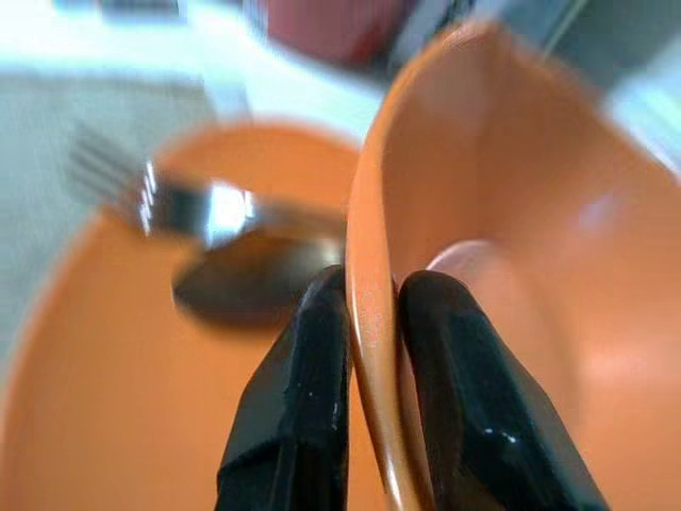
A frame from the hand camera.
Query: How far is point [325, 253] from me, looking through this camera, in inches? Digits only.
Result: 7.0
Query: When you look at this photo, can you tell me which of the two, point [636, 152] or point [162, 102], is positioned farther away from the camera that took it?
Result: point [162, 102]
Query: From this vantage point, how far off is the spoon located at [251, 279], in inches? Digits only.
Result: 6.4
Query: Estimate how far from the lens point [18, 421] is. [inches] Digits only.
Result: 4.5
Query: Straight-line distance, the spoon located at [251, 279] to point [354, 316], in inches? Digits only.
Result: 3.6
